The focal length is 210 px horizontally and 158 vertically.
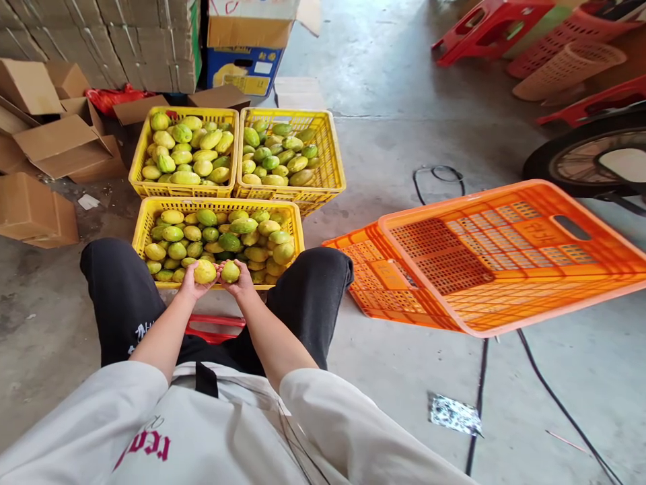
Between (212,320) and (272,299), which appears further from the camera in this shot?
(212,320)

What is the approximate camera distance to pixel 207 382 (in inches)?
10.08

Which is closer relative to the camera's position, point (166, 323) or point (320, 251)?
point (166, 323)

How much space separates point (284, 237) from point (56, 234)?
806mm

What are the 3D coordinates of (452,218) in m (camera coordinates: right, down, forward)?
(0.472, -0.133, 1.288)

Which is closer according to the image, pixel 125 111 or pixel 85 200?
pixel 85 200

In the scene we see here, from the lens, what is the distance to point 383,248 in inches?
29.99

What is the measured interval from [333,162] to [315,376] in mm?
805

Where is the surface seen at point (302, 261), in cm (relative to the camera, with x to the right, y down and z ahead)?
(-3.8, 5.4, 49.2)

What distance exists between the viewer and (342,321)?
90.7 cm

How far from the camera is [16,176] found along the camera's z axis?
0.306 meters

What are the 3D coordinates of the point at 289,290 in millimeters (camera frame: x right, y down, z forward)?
(-58, 126, 449)

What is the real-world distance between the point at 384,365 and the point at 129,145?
1573 mm

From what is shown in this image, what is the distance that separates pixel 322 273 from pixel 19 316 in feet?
3.566

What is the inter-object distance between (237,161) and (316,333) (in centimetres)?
66.7

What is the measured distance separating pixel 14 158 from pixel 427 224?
5.997ft

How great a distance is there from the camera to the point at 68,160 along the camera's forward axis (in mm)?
474

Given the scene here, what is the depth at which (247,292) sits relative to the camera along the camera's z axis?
0.468 metres

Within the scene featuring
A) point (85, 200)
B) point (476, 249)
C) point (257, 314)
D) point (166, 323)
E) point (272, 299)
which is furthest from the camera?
point (476, 249)

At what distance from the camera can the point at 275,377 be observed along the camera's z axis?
28.5 centimetres

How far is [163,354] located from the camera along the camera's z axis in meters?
0.243

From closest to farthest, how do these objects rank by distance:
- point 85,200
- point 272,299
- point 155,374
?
1. point 155,374
2. point 272,299
3. point 85,200

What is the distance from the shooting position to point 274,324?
14.54 inches
